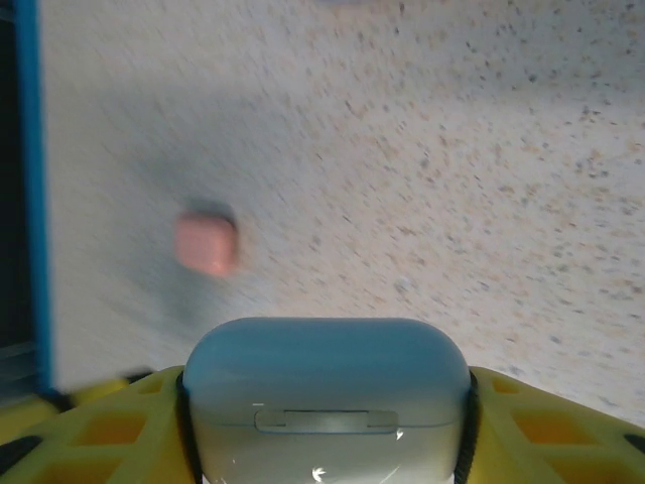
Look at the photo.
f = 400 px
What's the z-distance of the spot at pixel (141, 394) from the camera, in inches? Approximately 3.0 in.
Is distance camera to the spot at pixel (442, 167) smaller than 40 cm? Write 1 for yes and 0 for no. 1
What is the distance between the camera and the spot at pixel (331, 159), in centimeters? It's about 24.6 cm away.
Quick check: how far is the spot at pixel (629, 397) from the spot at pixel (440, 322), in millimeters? Approximately 89 mm.
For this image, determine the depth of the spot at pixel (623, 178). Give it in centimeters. Depth: 16.8 cm.
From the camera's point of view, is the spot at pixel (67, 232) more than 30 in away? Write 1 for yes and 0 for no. 0
